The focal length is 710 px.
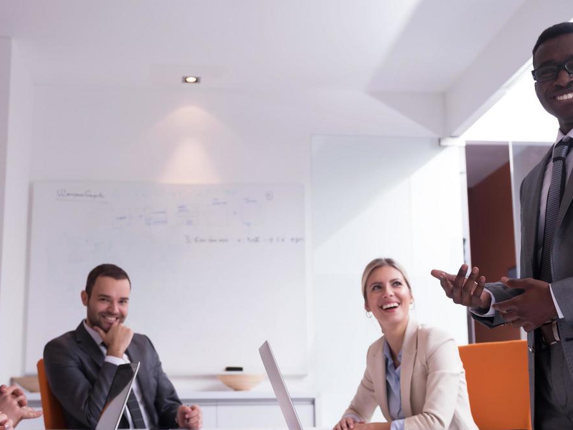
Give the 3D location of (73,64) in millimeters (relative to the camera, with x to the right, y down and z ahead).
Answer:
(-1480, -1043, 4888)

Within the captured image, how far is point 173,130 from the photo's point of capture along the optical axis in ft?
17.1

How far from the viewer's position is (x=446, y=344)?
2584mm

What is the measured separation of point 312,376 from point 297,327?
362 millimetres

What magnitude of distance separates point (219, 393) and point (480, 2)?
9.46 feet

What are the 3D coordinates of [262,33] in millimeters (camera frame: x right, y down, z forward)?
(-151, -1148, 4518)

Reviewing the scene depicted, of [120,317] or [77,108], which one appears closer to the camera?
[120,317]

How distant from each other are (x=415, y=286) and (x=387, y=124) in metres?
1.25

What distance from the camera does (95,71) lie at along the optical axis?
5.00 m

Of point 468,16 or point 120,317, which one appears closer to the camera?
point 120,317

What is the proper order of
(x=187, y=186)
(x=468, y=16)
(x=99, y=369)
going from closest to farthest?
(x=99, y=369) < (x=468, y=16) < (x=187, y=186)

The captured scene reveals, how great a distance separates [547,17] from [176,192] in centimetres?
266

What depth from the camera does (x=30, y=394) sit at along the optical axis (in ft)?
14.4

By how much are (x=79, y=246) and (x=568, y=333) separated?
3857mm

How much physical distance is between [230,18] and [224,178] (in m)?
1.29

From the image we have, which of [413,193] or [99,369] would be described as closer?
[99,369]

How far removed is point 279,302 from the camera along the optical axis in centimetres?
506

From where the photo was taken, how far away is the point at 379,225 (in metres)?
5.35

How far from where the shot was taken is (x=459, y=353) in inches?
113

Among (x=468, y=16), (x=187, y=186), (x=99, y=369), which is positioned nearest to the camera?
(x=99, y=369)

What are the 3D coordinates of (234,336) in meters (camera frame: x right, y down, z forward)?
(-0.37, 0.85, 4.96)

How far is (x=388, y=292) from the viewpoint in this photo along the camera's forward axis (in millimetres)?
2933

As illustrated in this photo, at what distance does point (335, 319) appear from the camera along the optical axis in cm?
512
